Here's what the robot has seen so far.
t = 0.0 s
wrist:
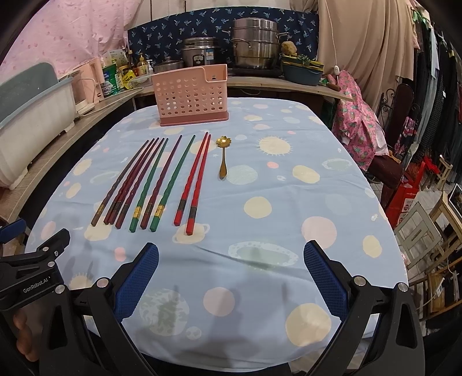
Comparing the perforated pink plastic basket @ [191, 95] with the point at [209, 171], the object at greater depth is the perforated pink plastic basket @ [191, 95].
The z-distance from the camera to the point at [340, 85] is 815 mm.
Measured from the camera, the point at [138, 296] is 76 mm away.
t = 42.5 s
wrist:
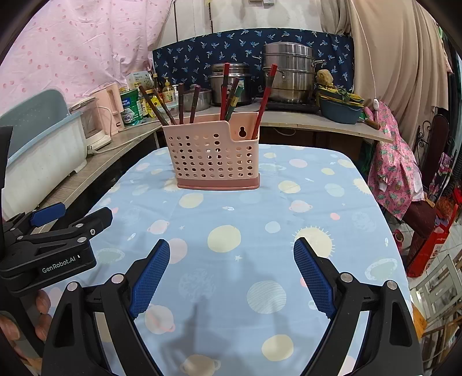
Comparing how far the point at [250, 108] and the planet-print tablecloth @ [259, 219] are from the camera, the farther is the point at [250, 108].
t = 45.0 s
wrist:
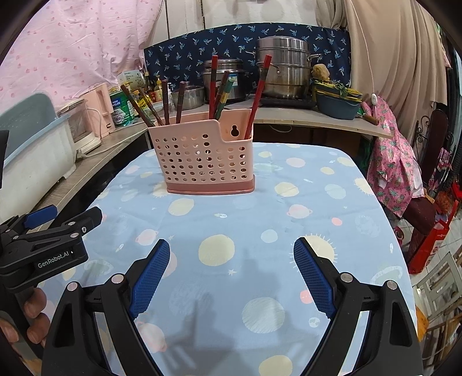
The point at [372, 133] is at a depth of 563 mm.
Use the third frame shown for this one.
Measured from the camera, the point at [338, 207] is 284 mm away.
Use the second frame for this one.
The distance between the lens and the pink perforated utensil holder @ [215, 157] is 338 mm.
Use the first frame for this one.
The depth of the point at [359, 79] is 889 mm.
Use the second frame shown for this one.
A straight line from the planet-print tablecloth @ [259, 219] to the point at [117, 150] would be 499 mm long.
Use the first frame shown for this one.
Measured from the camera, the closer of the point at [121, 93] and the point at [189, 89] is the point at [189, 89].
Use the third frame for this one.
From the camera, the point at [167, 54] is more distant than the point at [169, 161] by 605 mm.
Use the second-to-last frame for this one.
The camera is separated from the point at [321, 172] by 400 mm.
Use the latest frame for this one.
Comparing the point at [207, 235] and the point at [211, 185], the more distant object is the point at [211, 185].
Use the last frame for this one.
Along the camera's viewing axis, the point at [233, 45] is 860 mm out.
